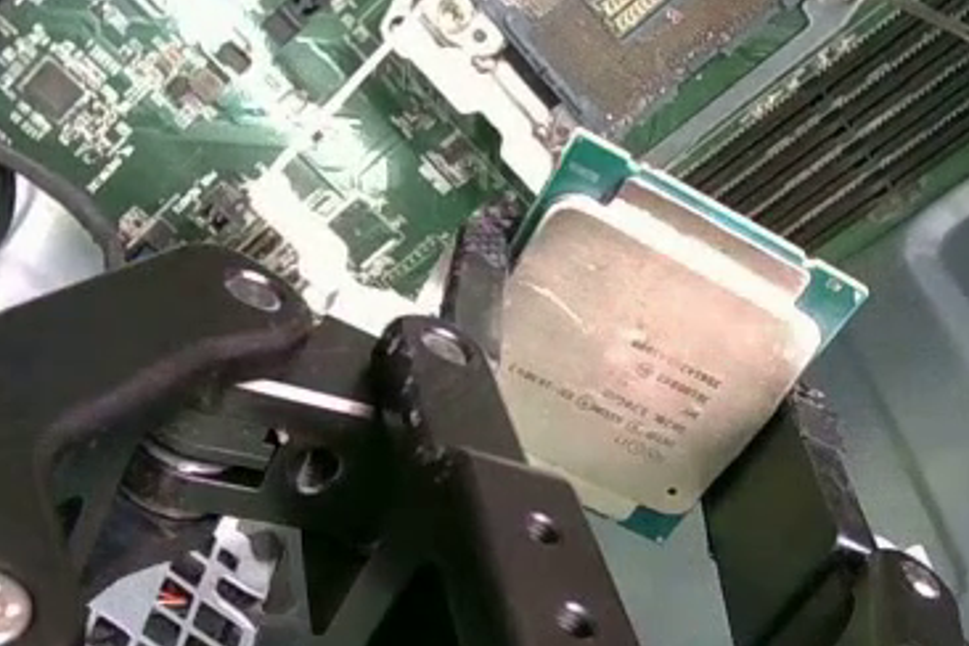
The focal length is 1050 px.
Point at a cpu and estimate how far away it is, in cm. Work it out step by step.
Location: (663, 332)
Edge pixels: (508, 275), (768, 417)
Apparent size = sqrt((768 - 508)^2 + (417 - 275)^2) = 296 px
True size ≈ 4.2 cm
Depth = focal length * true size / apparent size = 1050 * 4.2 / 296 = 14.9 cm
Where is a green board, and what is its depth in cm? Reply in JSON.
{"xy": [59, 80], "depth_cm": 25.0}
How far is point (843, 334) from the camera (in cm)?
26.2
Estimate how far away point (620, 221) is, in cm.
13.6
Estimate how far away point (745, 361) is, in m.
0.144
